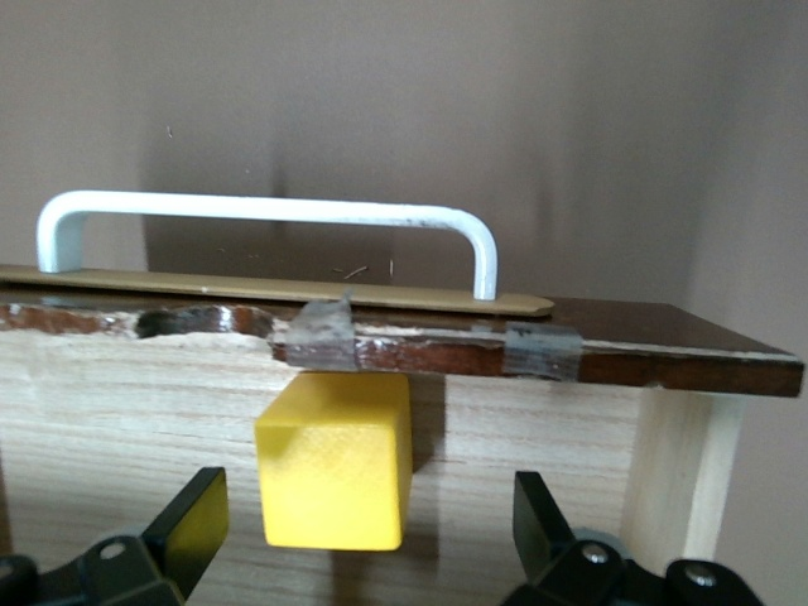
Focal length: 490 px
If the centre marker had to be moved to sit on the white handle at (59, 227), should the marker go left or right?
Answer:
left
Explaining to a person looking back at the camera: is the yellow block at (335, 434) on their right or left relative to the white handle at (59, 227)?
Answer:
left
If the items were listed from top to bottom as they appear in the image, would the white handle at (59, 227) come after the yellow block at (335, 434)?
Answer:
no
